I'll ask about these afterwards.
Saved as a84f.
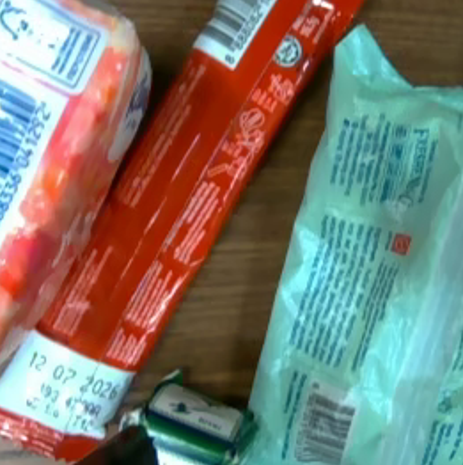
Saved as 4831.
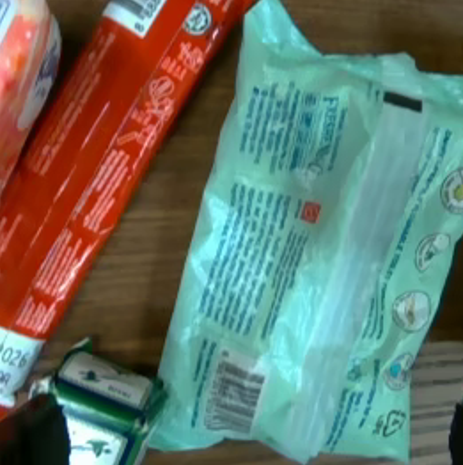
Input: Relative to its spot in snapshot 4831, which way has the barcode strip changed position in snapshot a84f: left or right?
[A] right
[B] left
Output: A
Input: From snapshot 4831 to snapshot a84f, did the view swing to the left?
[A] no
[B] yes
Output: B
